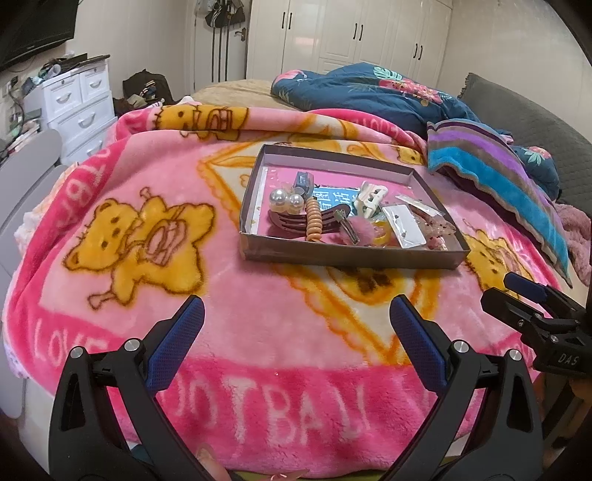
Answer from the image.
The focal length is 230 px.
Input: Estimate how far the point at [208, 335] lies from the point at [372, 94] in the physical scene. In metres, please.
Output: 0.730
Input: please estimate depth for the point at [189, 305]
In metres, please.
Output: 0.097
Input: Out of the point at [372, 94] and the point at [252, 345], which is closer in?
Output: point at [252, 345]
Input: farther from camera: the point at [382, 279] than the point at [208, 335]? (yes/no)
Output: yes
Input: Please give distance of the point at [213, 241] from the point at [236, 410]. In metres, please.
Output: 0.190
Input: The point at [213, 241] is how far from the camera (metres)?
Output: 0.261
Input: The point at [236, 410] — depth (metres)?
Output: 0.126
